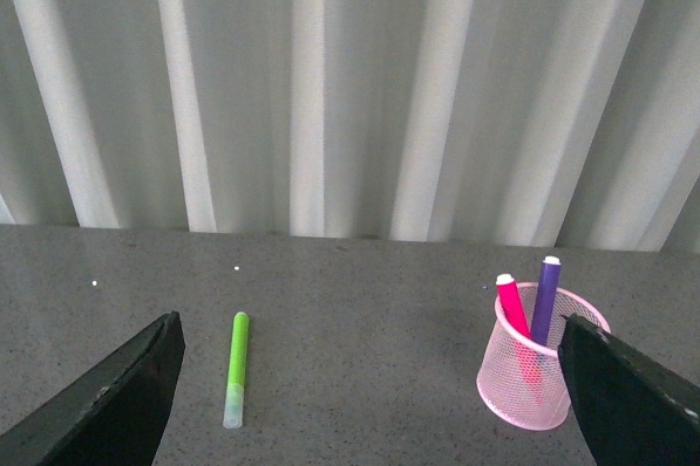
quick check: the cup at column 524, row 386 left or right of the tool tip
right

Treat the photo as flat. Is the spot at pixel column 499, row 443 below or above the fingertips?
below

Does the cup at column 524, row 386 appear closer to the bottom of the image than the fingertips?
yes

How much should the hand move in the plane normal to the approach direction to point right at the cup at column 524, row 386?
right 0.158 m, down 0.233 m

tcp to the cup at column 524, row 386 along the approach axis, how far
about 0.194 m

